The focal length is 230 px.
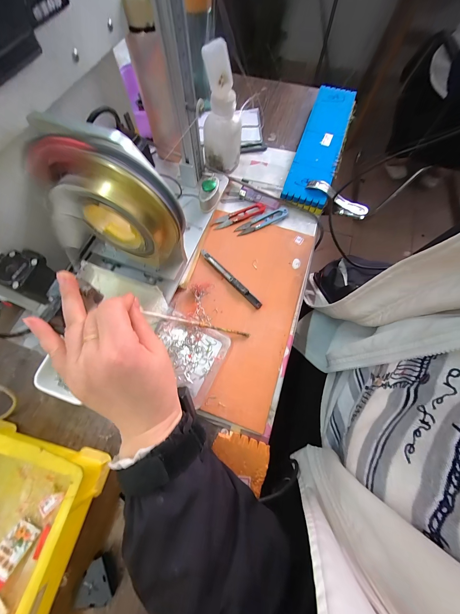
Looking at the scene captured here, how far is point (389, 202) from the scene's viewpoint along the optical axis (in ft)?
3.695

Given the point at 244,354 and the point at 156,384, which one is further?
the point at 244,354

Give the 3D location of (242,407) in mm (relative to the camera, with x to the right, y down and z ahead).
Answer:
(15, 130, 305)

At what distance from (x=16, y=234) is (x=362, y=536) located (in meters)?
0.438

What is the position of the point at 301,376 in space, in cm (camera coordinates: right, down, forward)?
(13.1, 12.7, 43.0)

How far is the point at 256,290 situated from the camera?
1.197 ft

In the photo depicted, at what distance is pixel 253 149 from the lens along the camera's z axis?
48.1cm

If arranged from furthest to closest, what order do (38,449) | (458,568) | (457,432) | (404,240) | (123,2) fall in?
(404,240), (123,2), (38,449), (457,432), (458,568)

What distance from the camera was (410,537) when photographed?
149 millimetres

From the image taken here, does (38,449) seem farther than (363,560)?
Yes

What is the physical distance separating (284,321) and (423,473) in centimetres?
21.2

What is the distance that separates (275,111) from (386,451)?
0.684 meters

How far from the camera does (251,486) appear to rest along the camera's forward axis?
27.0 centimetres

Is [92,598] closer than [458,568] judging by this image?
No

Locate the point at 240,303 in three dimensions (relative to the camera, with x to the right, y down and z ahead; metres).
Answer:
(0.015, -0.005, 0.359)

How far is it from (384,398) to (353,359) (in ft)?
0.244

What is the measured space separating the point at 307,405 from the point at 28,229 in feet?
1.572

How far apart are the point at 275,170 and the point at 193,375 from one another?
41.9cm

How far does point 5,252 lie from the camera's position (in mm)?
267

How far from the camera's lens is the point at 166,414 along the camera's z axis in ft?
0.673

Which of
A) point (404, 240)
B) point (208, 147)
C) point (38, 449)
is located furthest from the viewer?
point (404, 240)

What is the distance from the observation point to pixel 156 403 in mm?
196

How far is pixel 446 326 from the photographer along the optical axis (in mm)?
192
